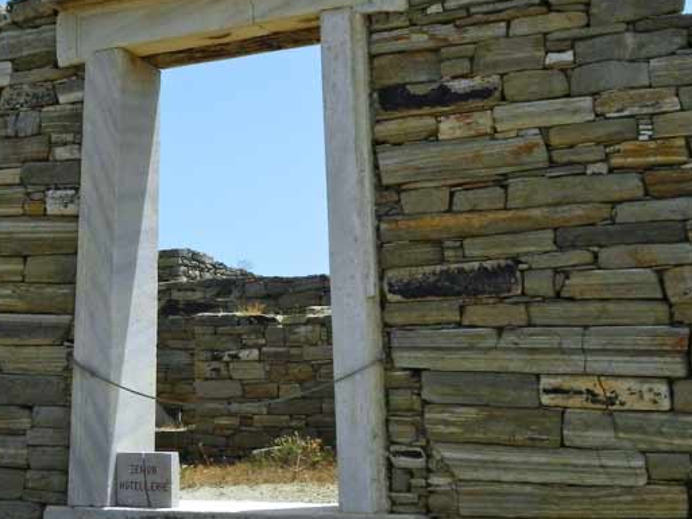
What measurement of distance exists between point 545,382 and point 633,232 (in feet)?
2.66

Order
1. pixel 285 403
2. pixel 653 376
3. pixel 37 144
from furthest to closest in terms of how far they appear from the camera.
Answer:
pixel 285 403
pixel 37 144
pixel 653 376

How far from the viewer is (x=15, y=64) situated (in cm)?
506

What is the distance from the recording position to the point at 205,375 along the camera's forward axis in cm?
869

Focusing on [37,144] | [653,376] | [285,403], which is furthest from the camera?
[285,403]

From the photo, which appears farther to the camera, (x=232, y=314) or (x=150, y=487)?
(x=232, y=314)

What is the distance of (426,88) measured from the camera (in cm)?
437

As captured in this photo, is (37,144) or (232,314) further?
(232,314)

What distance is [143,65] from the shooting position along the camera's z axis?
5.09 m

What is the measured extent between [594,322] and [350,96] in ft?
5.46

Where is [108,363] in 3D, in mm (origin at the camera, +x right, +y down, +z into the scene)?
(-1332, 583, 4594)

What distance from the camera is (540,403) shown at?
400 centimetres

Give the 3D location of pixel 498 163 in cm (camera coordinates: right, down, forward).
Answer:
(75, -48, 421)

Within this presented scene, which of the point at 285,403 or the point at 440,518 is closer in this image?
the point at 440,518

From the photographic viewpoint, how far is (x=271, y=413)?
840 centimetres

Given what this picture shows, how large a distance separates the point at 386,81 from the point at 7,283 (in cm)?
251

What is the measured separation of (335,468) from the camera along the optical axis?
7.30 metres

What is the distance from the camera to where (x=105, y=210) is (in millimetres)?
4714

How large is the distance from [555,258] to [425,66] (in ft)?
3.95

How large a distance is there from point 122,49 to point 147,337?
1.72 meters

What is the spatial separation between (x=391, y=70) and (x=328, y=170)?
0.63 meters

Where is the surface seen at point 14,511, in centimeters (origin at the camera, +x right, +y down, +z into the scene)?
(-189, 144, 461)

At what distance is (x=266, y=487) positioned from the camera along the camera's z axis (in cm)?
670
